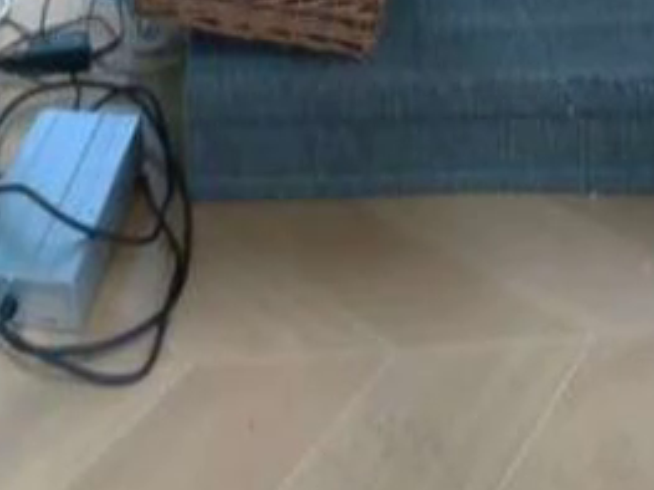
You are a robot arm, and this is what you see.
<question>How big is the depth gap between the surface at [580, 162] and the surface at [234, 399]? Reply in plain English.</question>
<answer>220 millimetres farther.</answer>
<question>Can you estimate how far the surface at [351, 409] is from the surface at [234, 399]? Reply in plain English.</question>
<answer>Approximately 108 millimetres.</answer>
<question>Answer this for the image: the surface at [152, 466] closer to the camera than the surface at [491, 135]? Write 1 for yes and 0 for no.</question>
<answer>1</answer>
